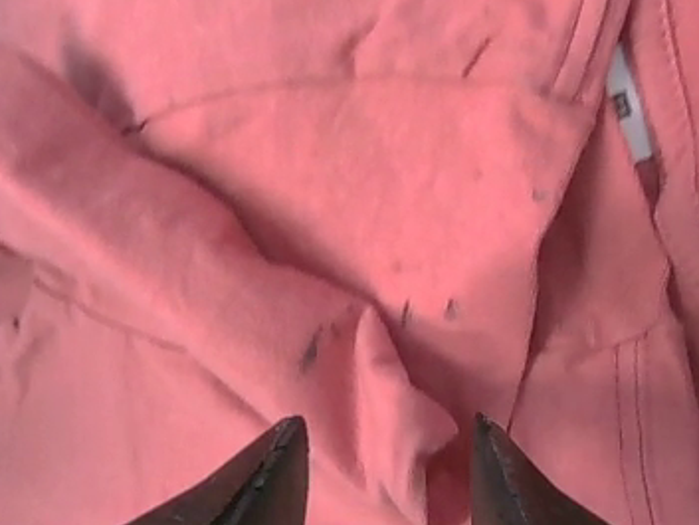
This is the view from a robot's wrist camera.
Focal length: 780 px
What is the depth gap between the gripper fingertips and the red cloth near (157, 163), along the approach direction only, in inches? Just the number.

3.8

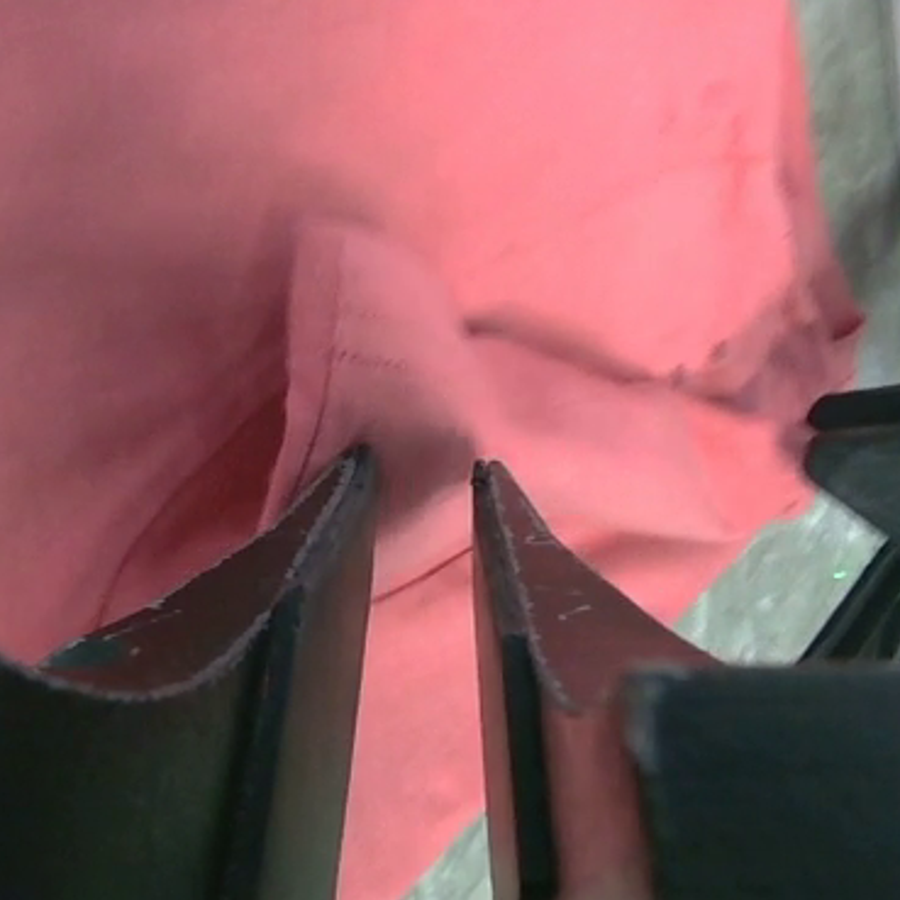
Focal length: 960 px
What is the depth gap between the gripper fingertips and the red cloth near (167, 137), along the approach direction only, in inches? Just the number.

1.8

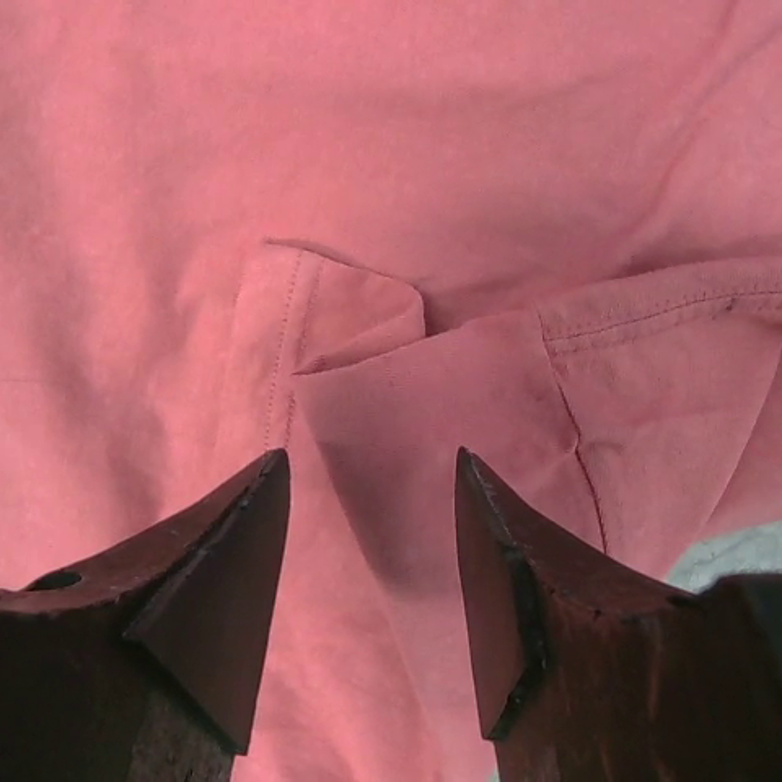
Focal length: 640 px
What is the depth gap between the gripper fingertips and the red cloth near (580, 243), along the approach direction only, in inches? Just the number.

2.8

